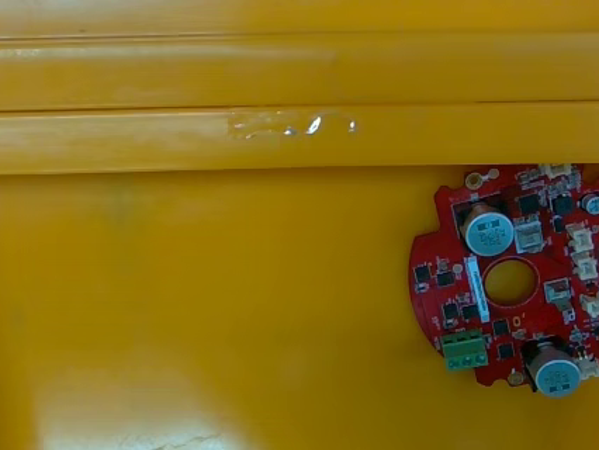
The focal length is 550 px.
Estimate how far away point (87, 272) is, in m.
0.21
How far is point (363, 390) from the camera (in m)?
0.23
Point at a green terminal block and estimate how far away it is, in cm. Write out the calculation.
Position in the image: (470, 349)
Edge pixels: (443, 354), (484, 346)
Span in pixels = √((484 − 443)² + (354 − 346)²) = 42 px
True span ≈ 1.6 cm
Depth = focal length × true span / span in pixels = 550 × 1.6 / 42 = 21.0 cm
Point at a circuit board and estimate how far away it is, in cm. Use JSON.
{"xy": [575, 245], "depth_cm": 19.4}
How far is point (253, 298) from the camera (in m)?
0.22
